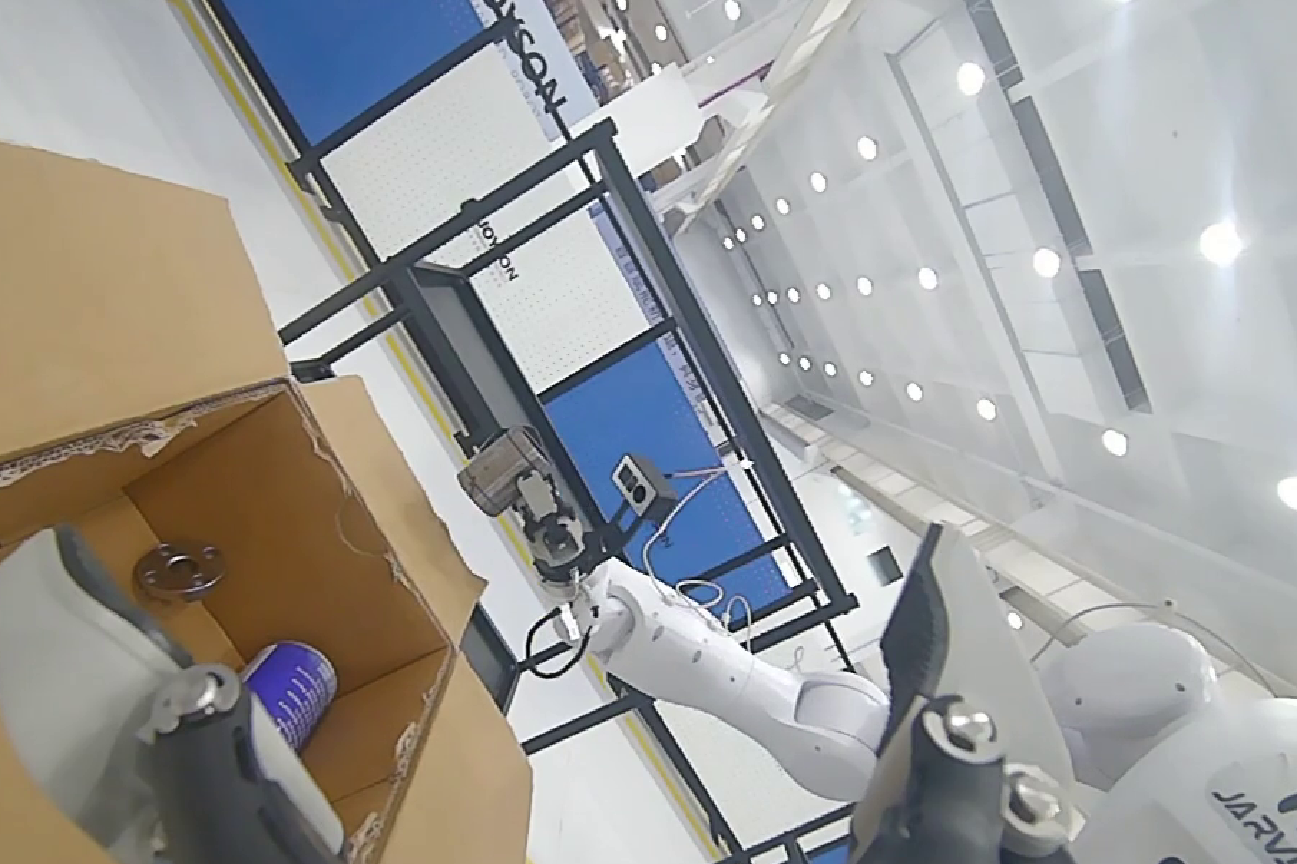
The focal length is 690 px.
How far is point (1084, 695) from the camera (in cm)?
51.2
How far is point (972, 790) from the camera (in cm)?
7.4
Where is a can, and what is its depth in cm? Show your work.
Location: (287, 685)
Edges: (268, 646), (322, 720)
Size in pixels = √((322 − 268)² + (720 − 646)²) = 92 px
True size ≈ 6.4 cm
Distance from the camera = focal length × true size ÷ size in pixels = 690 × 6.4 ÷ 92 = 48.0 cm
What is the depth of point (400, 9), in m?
2.70
